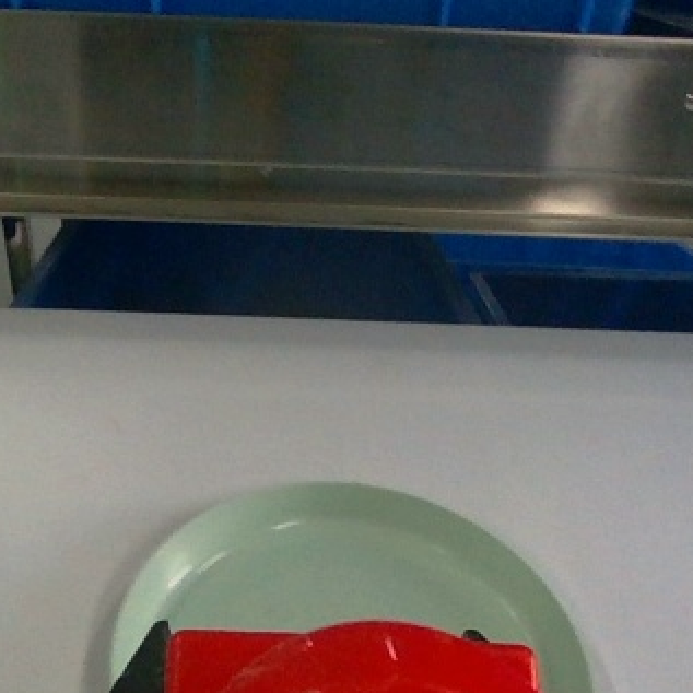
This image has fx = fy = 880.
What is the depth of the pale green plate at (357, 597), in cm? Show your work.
Real span: about 18.1 cm
Endpoints: (140, 571), (570, 623)
Apparent span = sqrt((570 - 140)^2 + (623 - 571)^2) = 433 px
Depth = focal length * real span / apparent span = 880 * 18.1 / 433 = 36.8 cm
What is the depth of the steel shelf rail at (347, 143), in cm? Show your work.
Real span: about 9.3 cm
Endpoints: (344, 225), (353, 26)
Apparent span = sqrt((353 - 344)^2 + (225 - 26)^2) = 199 px
Depth = focal length * real span / apparent span = 880 * 9.3 / 199 = 41.1 cm
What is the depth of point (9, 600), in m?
0.37
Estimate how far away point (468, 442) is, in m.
0.47
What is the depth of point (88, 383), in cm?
48.9
